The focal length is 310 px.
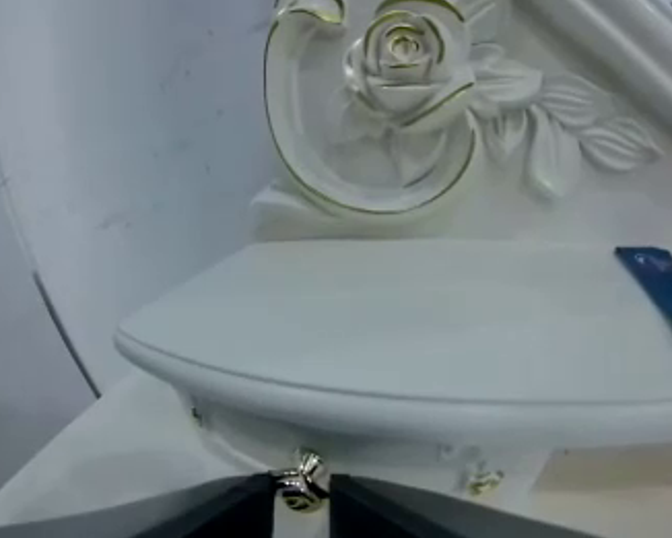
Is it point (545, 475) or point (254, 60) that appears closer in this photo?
point (545, 475)

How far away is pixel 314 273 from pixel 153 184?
0.819 ft

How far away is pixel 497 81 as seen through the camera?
0.139 metres

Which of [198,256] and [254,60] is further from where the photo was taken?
[198,256]

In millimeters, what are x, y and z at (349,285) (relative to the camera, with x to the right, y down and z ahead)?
(6, 7, 136)

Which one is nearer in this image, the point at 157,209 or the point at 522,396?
the point at 522,396

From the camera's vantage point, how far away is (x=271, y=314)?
0.119 metres

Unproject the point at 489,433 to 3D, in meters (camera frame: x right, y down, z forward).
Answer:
(0.036, 0.036, 0.061)

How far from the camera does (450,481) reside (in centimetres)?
10.5

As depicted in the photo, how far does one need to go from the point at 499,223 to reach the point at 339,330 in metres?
0.118

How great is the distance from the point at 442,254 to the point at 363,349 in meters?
0.087

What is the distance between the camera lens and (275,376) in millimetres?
82

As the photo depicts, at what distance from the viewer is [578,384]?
67 millimetres

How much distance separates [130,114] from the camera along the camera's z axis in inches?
10.87

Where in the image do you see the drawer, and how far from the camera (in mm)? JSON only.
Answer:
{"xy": [572, 442], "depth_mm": 57}

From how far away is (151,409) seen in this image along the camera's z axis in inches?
7.55

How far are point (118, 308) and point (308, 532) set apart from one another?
0.444 m

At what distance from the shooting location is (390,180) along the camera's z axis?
173 mm
